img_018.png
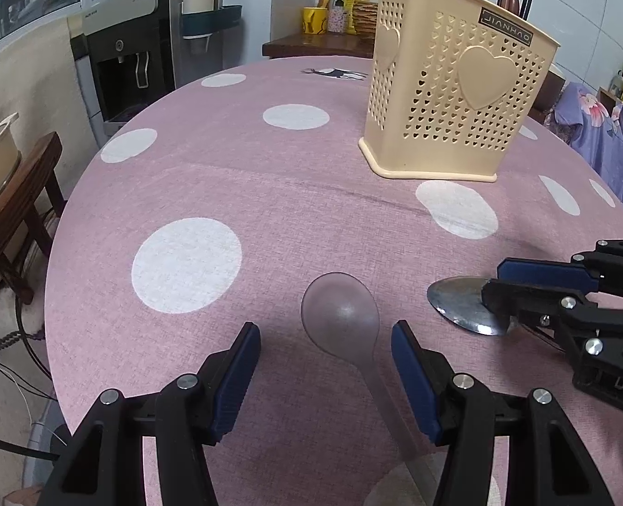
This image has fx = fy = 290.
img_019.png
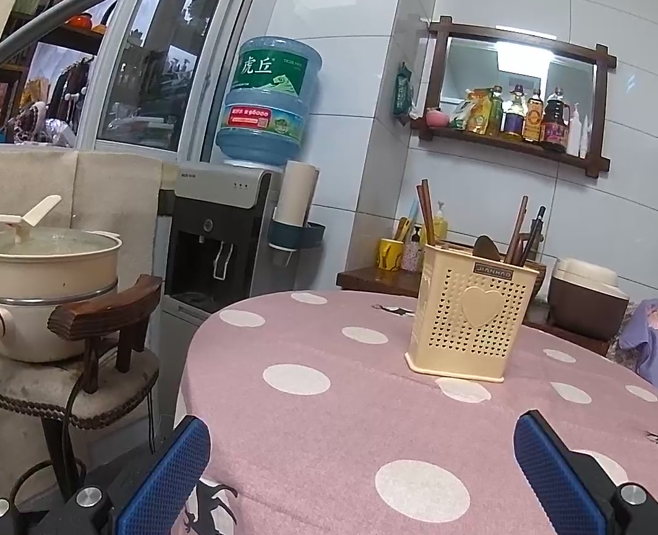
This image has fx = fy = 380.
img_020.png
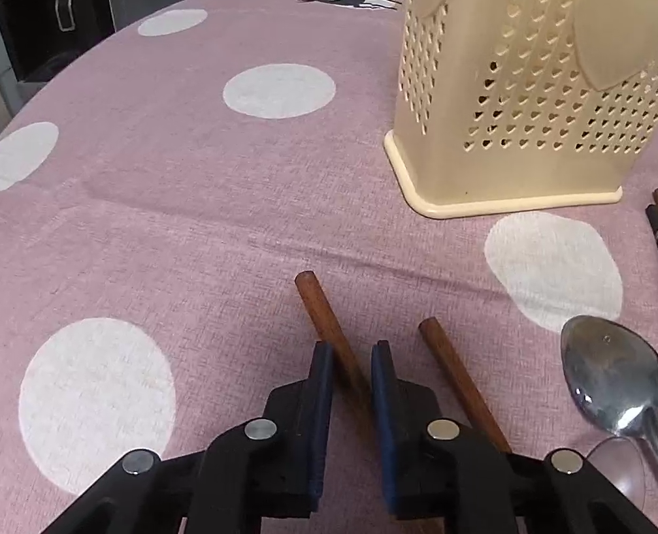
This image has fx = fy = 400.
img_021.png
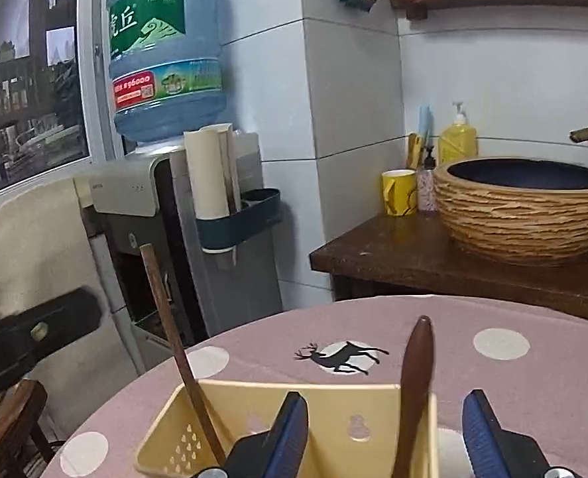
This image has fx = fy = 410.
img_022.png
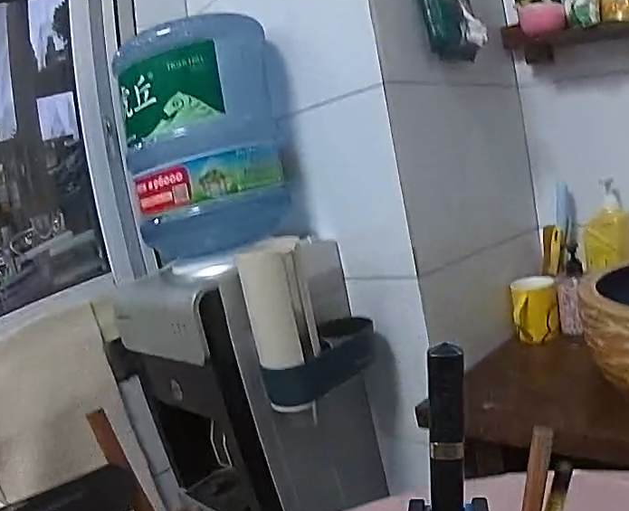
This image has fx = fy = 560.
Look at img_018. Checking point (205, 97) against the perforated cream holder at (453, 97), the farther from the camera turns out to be point (205, 97).
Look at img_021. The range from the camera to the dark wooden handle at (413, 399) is seventeen centimetres.
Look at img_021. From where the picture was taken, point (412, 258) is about seventy-two centimetres away.
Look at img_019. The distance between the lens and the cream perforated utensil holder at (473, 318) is forty-three centimetres.
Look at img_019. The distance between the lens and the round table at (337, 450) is twenty-seven centimetres.
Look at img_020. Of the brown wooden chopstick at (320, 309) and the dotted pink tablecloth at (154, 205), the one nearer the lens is the brown wooden chopstick.
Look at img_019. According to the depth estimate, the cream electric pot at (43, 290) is forty-one centimetres from the camera.
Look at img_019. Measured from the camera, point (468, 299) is forty-two centimetres away.
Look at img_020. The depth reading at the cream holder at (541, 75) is eleven centimetres.
